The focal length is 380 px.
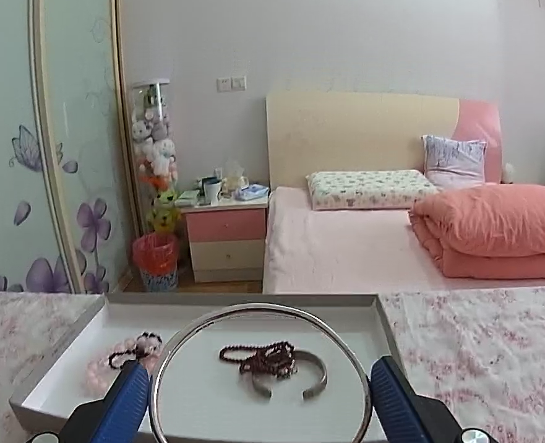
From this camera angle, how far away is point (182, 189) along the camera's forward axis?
234.1cm

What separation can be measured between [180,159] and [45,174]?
975 mm

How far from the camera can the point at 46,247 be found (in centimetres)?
142.2

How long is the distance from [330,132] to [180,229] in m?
1.040

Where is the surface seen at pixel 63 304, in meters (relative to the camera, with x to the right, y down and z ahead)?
(-0.297, 0.111, 0.475)

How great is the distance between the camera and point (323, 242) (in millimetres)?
1473

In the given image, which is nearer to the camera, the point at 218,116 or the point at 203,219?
the point at 203,219

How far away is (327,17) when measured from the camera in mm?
2041

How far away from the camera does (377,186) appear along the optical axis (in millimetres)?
1873

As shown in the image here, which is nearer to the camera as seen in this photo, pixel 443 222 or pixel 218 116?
pixel 443 222

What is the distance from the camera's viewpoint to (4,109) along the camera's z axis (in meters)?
1.145

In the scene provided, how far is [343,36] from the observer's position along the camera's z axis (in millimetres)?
2073

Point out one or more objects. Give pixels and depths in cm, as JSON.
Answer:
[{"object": "flowery desk cloth", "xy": [510, 359], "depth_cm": 31.3}]

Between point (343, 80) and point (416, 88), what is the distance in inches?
18.05

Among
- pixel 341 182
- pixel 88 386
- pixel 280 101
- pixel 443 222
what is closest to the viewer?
pixel 88 386

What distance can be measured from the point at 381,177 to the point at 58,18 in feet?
6.079

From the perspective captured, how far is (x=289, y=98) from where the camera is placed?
214.3cm

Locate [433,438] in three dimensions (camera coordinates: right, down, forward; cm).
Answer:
(3.7, 4.7, 7.0)
